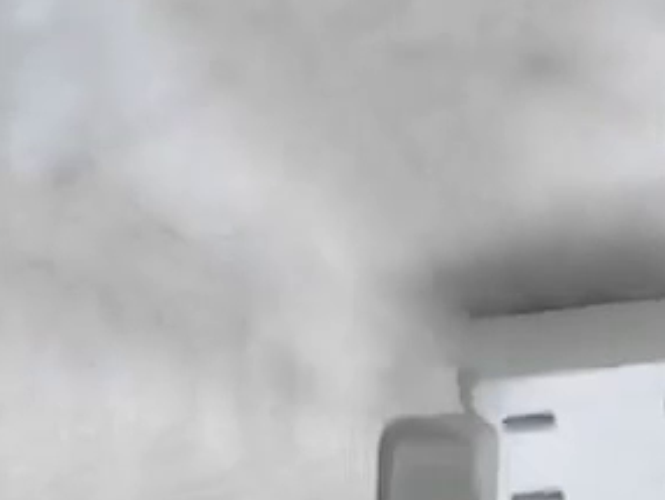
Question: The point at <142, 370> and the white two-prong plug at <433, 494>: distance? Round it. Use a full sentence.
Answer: Going straight from the point at <142, 370> to the white two-prong plug at <433, 494> covers 2 in.

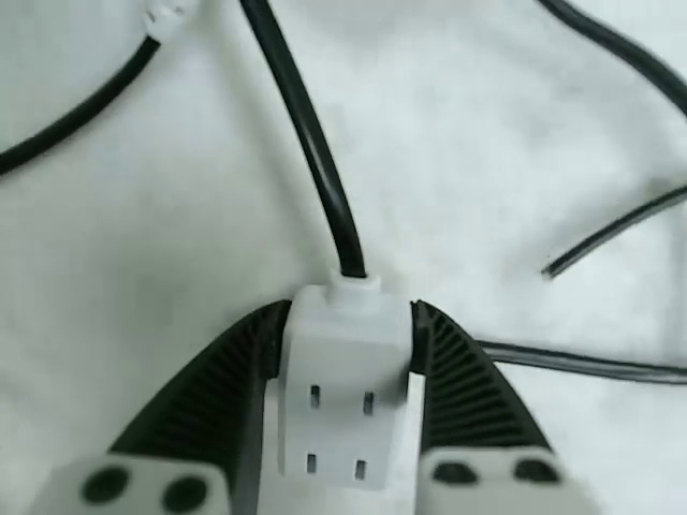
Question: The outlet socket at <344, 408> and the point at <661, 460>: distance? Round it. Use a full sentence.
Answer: Going straight from the outlet socket at <344, 408> to the point at <661, 460> covers 4 in.

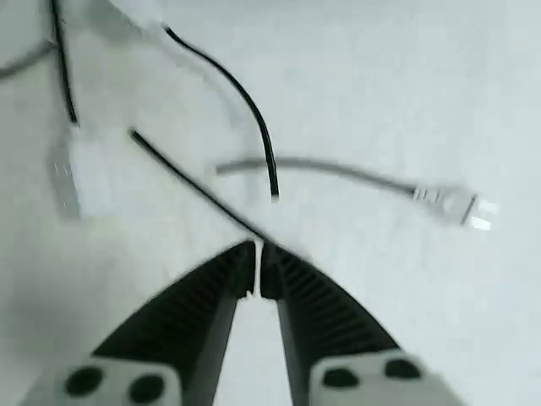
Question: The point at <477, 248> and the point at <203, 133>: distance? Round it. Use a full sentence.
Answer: Going straight from the point at <477, 248> to the point at <203, 133> covers 8 in.

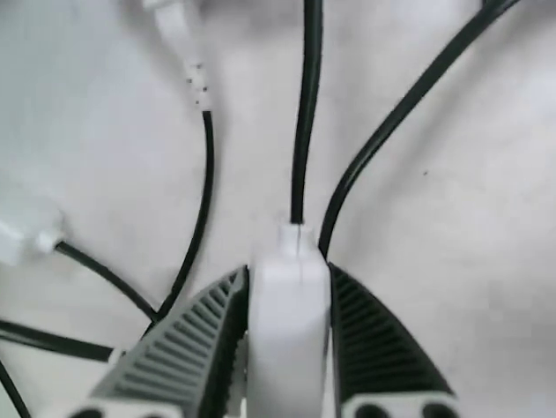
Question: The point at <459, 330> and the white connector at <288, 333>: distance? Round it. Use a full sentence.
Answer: Going straight from the point at <459, 330> to the white connector at <288, 333> covers 3 in.

